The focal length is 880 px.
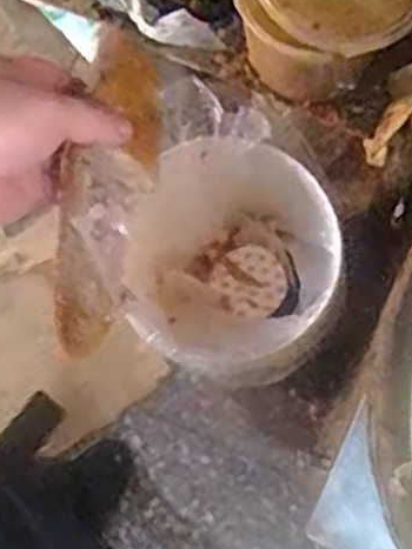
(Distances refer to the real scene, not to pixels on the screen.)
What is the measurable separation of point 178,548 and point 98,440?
0.214 m

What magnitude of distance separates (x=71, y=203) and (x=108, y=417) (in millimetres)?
846

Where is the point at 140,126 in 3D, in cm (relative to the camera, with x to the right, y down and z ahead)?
(-4.1, -9.5, 56.8)

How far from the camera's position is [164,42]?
0.944 metres

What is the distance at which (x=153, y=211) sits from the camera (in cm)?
117.0

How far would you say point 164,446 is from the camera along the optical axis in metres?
1.375

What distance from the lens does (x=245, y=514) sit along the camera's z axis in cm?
137.2

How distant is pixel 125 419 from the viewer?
53.93 inches

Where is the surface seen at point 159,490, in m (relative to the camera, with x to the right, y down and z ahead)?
(-0.072, 0.338, 1.370)

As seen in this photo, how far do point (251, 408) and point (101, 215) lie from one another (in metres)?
0.880

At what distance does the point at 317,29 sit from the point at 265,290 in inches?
21.84

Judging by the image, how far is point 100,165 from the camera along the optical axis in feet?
1.796

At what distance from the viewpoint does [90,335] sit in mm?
560

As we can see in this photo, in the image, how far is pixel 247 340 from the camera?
1.090 meters

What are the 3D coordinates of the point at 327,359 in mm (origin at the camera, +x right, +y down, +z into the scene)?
(195, 135, 1387)

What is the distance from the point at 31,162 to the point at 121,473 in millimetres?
950

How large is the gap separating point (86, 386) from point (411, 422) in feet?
2.706

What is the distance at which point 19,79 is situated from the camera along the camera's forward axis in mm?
503
